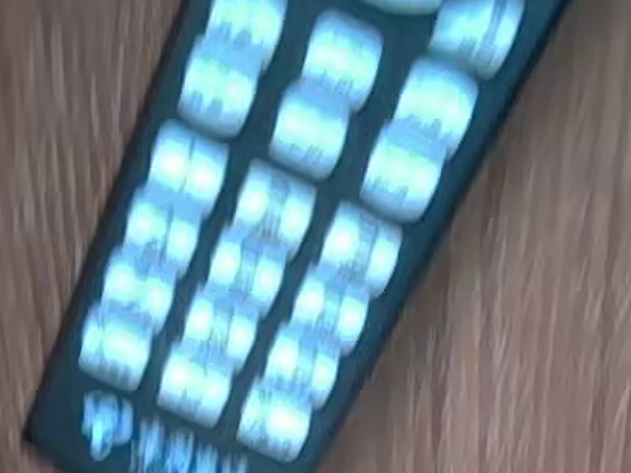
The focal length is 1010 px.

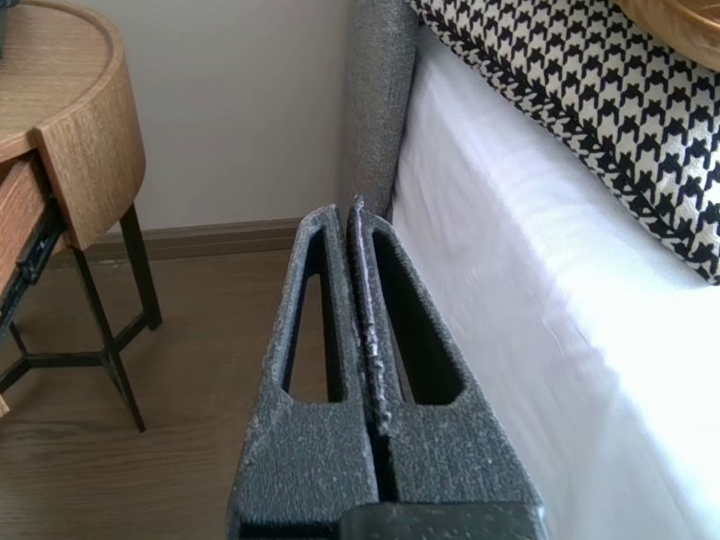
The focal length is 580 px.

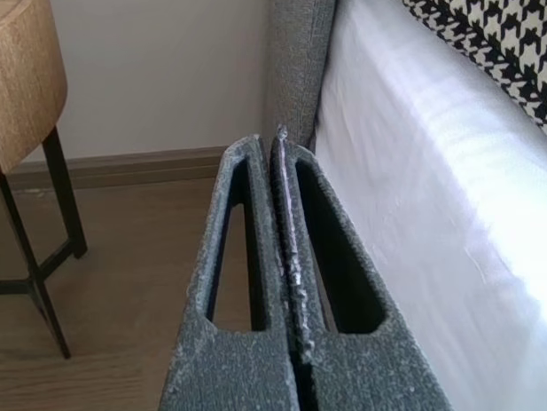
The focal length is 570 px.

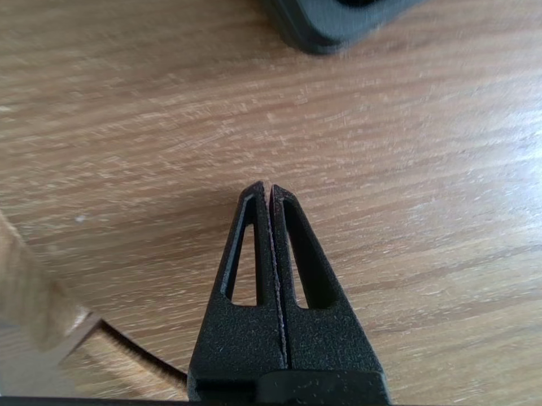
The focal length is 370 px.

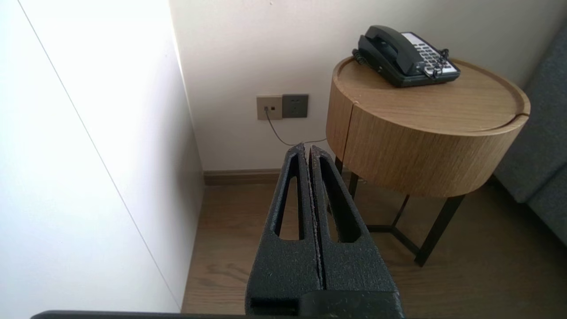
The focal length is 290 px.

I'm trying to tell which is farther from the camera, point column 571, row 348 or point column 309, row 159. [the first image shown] That's point column 571, row 348.
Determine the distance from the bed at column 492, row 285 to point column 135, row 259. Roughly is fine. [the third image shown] Looks like 80 cm.
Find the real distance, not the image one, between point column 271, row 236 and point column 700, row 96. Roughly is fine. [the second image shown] Straight line: 93 cm.
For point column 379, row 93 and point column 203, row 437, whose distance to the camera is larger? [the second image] Probably point column 203, row 437.
